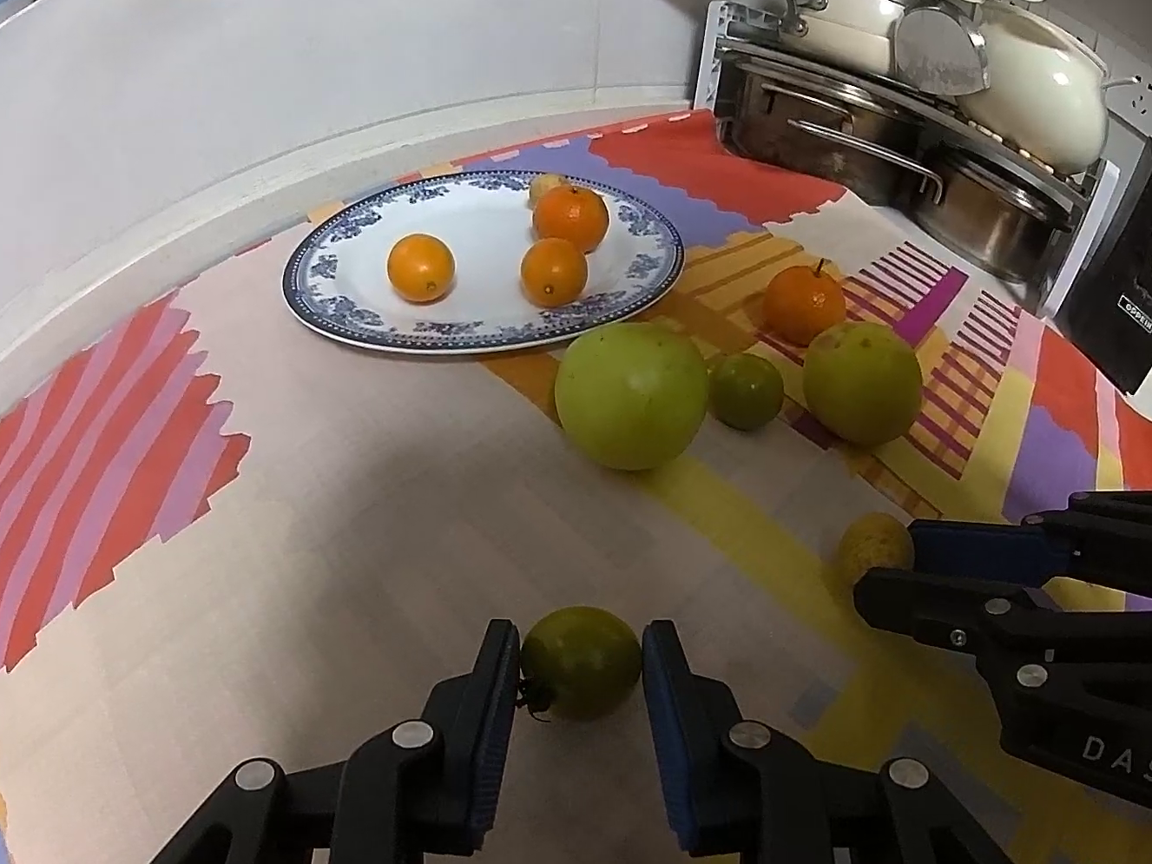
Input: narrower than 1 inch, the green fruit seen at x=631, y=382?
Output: no
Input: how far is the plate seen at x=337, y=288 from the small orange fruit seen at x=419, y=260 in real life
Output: Between the small orange fruit seen at x=419, y=260 and the plate seen at x=337, y=288, the distance is 2.1 inches.
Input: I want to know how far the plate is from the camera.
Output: From where the picture was taken, the plate is about 9.3 inches away.
